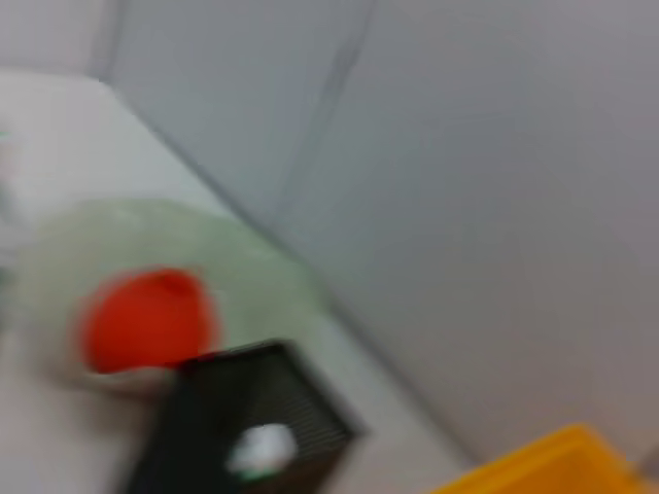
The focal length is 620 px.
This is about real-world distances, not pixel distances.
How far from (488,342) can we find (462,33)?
0.238m

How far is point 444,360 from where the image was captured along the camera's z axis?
0.508 m

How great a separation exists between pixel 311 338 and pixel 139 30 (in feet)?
1.794

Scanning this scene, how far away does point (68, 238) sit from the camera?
445mm

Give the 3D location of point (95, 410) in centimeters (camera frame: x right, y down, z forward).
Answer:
(-14.7, 9.9, 38.3)

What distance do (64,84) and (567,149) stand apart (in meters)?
0.621

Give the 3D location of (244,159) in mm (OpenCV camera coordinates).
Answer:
(-99, -97, 675)

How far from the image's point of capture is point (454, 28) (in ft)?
1.596

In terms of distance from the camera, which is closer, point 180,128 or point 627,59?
point 627,59

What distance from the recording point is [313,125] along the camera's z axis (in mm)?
600

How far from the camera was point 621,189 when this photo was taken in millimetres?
410

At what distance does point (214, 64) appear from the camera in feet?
2.295

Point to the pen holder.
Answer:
(248,426)

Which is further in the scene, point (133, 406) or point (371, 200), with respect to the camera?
point (371, 200)

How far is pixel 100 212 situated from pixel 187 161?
0.269m

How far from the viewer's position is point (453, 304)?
49.9 cm

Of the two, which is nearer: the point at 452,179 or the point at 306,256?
the point at 452,179

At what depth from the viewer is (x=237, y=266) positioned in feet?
1.703
